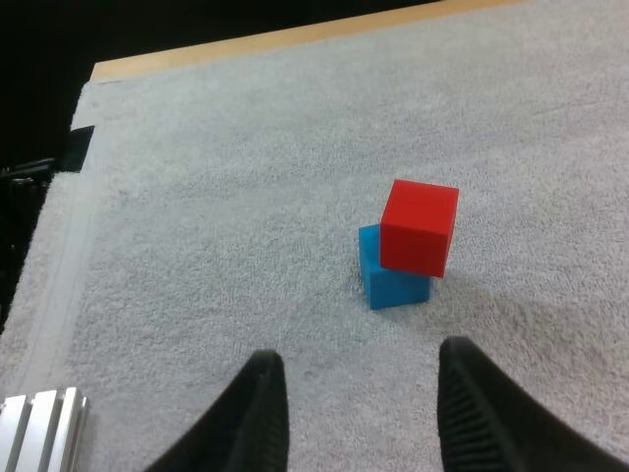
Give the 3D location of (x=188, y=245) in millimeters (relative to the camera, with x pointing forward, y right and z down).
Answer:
(439, -101, -1)

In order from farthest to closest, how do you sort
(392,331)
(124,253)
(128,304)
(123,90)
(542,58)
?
1. (123,90)
2. (542,58)
3. (124,253)
4. (128,304)
5. (392,331)

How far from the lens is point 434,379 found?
0.34 meters

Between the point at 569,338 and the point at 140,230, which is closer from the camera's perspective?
the point at 569,338

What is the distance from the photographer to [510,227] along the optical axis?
0.41 meters

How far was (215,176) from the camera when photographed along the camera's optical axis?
0.49m

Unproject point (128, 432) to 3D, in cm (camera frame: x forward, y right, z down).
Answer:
(33.8, -11.1, 10.4)

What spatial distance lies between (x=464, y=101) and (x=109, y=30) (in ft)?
1.81

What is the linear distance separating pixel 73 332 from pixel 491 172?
0.32 meters

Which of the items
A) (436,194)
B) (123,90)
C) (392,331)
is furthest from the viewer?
(123,90)

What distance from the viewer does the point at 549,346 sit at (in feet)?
1.11

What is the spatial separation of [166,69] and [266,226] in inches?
11.51

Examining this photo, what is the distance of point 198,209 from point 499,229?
226 mm

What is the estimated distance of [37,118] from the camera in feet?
2.89

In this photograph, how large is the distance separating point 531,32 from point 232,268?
384 millimetres

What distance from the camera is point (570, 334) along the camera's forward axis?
13.54 inches

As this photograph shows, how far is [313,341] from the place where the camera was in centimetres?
36.4

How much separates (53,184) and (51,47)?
437 millimetres

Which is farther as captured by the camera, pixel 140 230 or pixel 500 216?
pixel 140 230

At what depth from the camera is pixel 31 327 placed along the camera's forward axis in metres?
0.40

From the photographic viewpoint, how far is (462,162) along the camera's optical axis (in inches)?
18.31

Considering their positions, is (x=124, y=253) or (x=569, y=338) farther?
(x=124, y=253)

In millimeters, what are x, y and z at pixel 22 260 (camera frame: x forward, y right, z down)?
(472, -238, 11)
